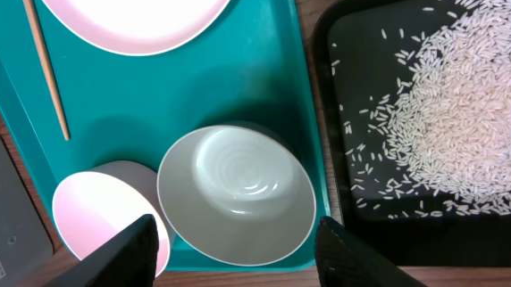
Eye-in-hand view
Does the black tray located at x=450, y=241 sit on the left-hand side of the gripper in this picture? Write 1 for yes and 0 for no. 0
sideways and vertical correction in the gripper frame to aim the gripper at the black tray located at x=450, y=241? The gripper should go 0.169 meters to the right and 0.106 meters down.
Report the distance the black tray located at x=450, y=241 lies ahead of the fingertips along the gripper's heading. The black tray located at x=450, y=241: 0.097 meters.
